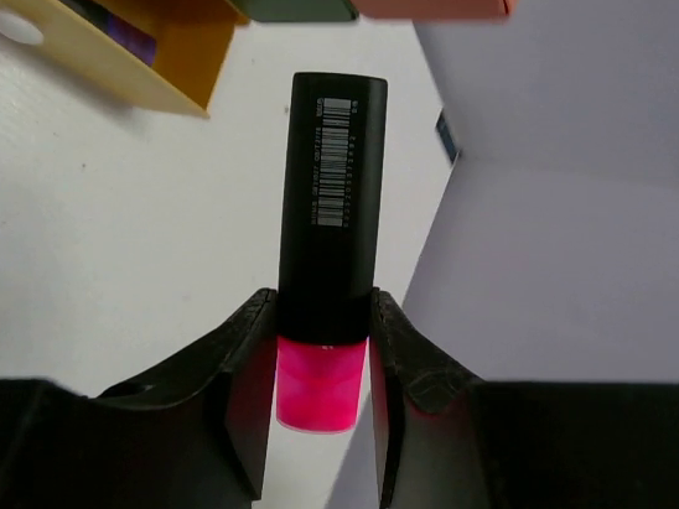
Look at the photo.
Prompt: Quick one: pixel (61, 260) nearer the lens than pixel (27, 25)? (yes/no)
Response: No

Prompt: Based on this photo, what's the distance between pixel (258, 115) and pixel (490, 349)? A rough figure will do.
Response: 0.49 meters

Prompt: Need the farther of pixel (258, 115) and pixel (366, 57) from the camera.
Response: Pixel (366, 57)

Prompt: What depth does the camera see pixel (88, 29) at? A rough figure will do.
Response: 0.20 meters

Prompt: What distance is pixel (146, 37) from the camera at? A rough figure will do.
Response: 0.28 meters

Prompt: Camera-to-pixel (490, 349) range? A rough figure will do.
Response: 0.71 meters

